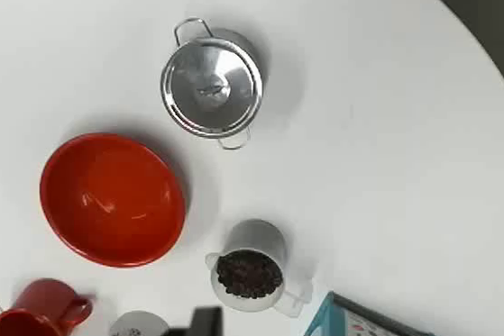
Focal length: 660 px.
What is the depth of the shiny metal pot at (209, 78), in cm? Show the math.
Real span ~ 9.9 cm
Edge pixels: (164, 68), (260, 99)
Apparent span = sqrt((260 - 164)**2 + (99 - 68)**2) = 101 px
Depth = focal length * real span / apparent span = 660 * 9.9 / 101 = 64.7 cm
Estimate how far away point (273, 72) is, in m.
0.698
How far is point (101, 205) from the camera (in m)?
0.801
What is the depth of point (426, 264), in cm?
79.3
